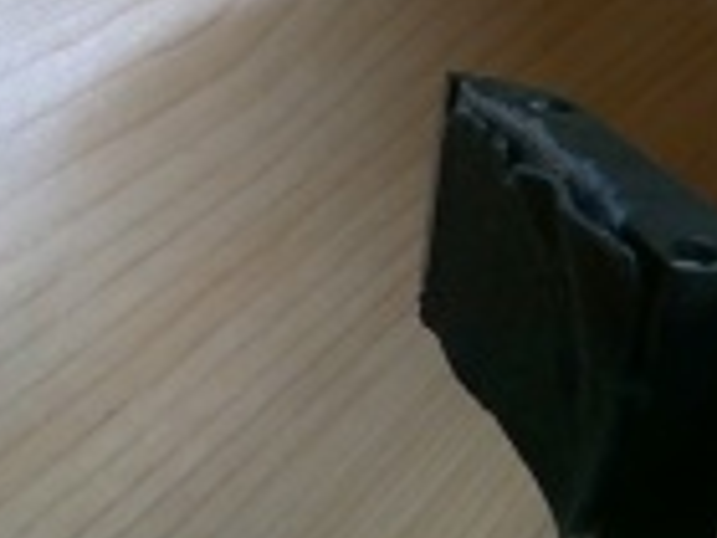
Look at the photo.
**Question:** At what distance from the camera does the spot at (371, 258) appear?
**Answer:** 8.3 inches.

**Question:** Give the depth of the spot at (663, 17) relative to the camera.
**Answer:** 11.0 inches.

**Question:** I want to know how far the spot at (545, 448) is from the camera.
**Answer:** 3.8 inches.

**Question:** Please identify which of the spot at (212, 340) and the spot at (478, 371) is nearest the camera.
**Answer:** The spot at (478, 371).

